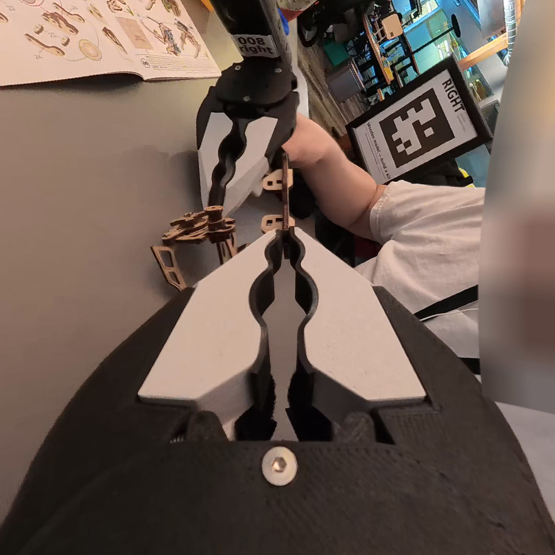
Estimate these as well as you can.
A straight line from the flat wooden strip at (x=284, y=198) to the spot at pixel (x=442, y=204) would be 396 millimetres long.
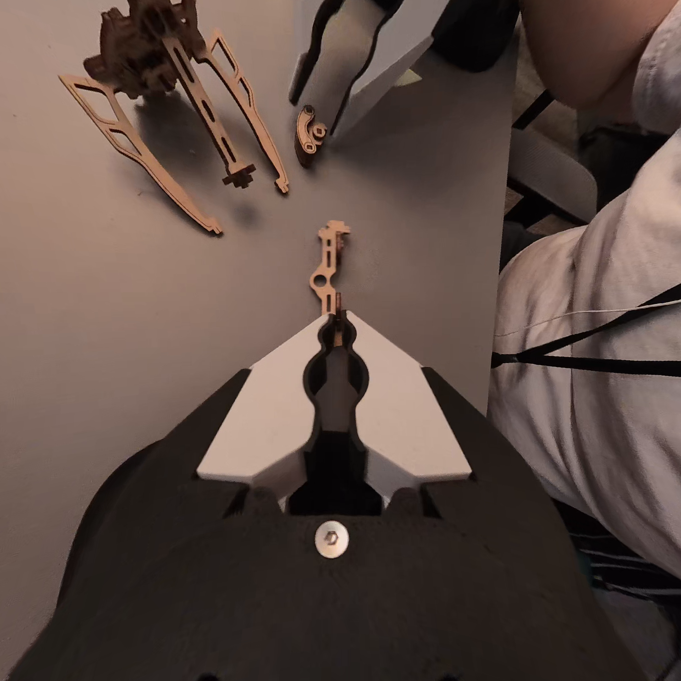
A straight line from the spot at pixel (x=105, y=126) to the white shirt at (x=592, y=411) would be 339 millimetres long.
